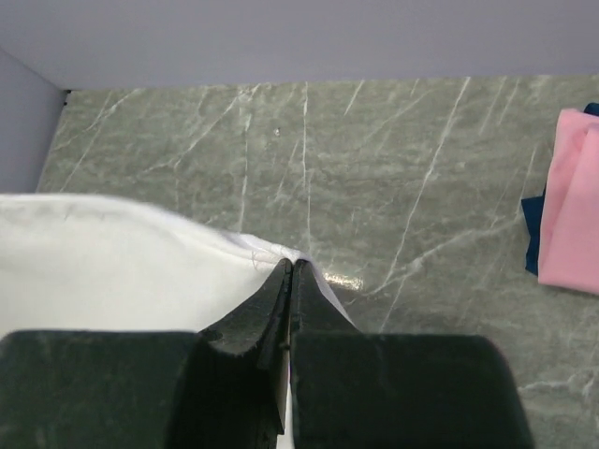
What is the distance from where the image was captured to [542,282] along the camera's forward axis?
1.265ft

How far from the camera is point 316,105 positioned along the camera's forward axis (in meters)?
0.57

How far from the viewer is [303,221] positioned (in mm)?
532

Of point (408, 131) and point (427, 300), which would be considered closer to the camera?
point (427, 300)

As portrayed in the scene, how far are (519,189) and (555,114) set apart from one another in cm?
10.9

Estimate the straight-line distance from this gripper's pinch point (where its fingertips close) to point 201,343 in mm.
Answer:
112

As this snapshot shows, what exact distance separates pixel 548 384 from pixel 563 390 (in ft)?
0.05

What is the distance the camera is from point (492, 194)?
0.46 metres

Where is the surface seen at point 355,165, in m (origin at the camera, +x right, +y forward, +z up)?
(0.069, 0.529, 0.083)

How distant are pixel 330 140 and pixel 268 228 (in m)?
0.16

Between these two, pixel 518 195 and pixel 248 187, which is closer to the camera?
pixel 518 195

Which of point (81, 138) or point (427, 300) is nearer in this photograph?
point (427, 300)

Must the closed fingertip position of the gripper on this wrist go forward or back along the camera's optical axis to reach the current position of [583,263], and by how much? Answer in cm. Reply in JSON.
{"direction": "forward", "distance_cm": 22.0}

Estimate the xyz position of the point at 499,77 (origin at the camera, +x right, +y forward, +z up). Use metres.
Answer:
(0.262, 0.496, 0.198)

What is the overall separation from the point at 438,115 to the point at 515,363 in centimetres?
32.7

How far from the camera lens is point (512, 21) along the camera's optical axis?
16.21 inches

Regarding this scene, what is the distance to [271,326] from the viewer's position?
0.273ft

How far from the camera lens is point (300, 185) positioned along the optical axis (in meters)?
0.55

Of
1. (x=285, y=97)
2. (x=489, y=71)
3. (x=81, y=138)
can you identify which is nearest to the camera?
(x=489, y=71)

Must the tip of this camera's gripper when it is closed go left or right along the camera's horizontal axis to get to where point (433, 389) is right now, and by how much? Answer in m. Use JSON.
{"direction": "right", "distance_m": 0.016}

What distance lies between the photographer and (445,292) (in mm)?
451

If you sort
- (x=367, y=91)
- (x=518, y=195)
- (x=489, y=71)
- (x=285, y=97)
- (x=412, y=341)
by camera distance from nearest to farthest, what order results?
(x=412, y=341), (x=518, y=195), (x=489, y=71), (x=367, y=91), (x=285, y=97)

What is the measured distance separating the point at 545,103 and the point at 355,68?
0.26 metres

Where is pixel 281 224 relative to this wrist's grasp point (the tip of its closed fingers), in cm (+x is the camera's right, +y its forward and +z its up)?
(-3.2, 39.3, 1.5)

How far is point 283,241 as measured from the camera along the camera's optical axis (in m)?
0.53

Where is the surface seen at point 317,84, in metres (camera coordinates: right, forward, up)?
(0.017, 0.583, 0.219)

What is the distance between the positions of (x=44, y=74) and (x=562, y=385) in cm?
101.0
